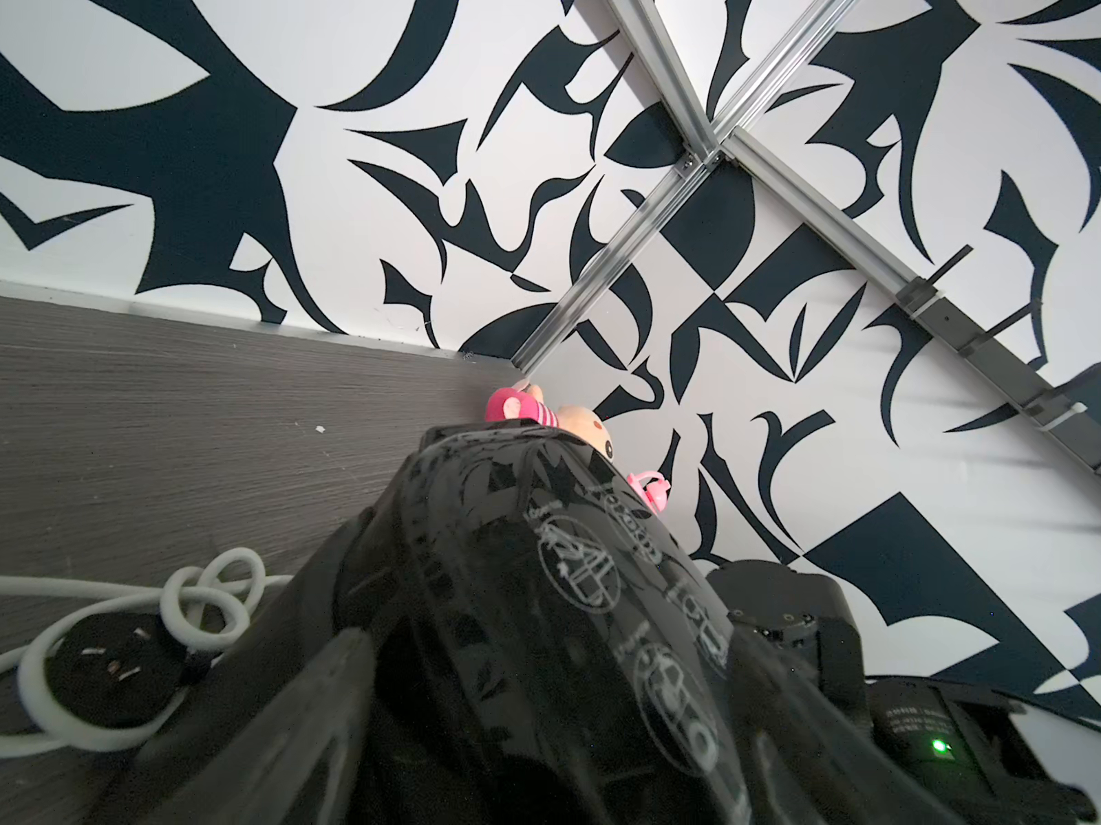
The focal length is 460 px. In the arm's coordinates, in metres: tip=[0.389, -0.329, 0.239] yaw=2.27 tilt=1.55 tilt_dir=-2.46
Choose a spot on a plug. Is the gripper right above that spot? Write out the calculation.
Plug: at (100, 665)
Spot straight below the gripper: below the image
Error right in the image ≈ -0.081 m
Error up in the image ≈ 0.065 m
Image right, in the arm's axes = (cos(yaw), sin(yaw)) = (cos(2.27), sin(2.27)) = (-0.644, 0.765)
Image up, in the arm's axes = (-sin(yaw), cos(yaw)) = (-0.765, -0.644)
Move = error right · image right + error up · image up = -0.081 · (-0.644, 0.765) + 0.065 · (-0.765, -0.644) = (0.002, -0.104) m
Target = tip + move = (0.389, -0.329) + (0.002, -0.104) = (0.391, -0.433) m
Distance to move = √(0.002² + (-0.104)²) = 0.104 m
Lined up (within 0.02 m)? 0.104 ≥ 0.02, so no
